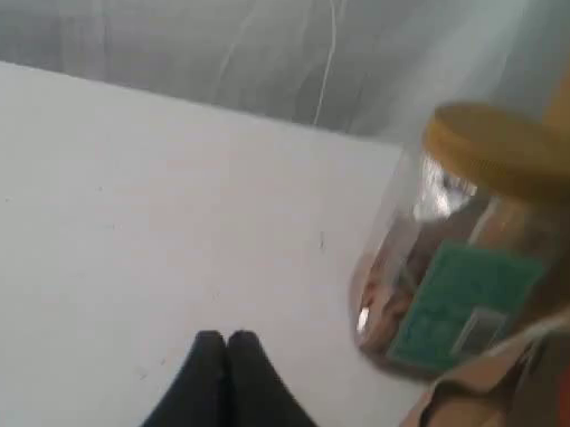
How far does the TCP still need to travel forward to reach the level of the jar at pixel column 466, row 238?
197 mm
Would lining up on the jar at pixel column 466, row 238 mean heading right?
yes
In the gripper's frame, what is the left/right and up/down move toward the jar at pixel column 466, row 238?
right by 142 mm, down by 49 mm
